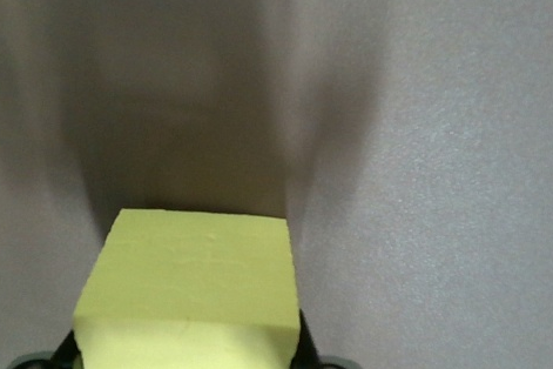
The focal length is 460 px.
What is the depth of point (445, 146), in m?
0.145
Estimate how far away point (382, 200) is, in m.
0.157
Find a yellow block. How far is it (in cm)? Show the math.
Pixel: (187, 330)
Endpoints: (74, 329), (298, 329)
Span in the image = 298 - 74 = 224 px
Actual span ≈ 5.9 cm
Distance = focal length × actual span / span in the image = 460 × 5.9 / 224 = 12.1 cm
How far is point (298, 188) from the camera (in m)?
0.162
